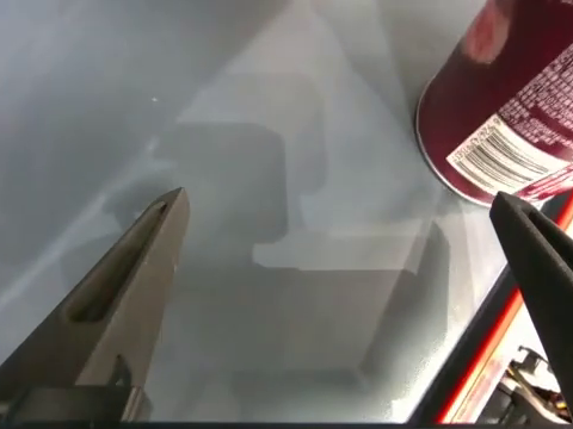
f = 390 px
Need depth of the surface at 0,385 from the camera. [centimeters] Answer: 6.8 cm from the camera.
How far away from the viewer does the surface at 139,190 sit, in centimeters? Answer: 15.3 cm or so.
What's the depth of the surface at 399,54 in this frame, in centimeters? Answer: Approximately 16.6 cm.
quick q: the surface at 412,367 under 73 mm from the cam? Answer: No.
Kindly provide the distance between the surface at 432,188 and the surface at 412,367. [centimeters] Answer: Just about 6.6 cm.
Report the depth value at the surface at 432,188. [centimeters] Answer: 14.8 cm.
